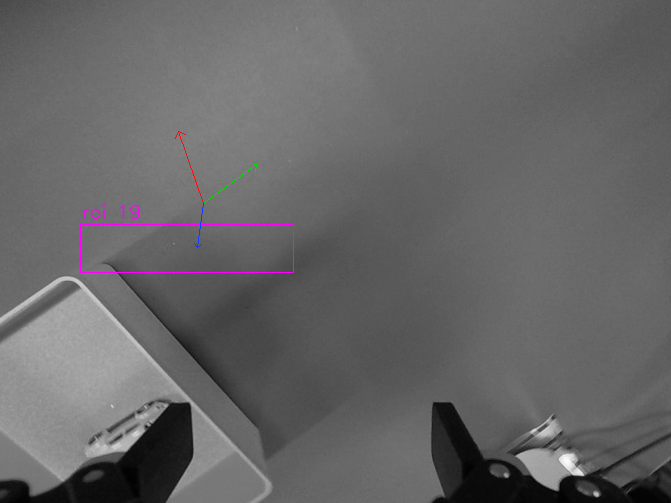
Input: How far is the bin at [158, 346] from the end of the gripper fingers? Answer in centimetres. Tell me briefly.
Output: About 32.1 cm straight-line.
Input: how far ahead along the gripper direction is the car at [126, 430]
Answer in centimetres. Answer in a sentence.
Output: It's 30.2 cm.
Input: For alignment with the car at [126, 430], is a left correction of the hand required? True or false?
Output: true
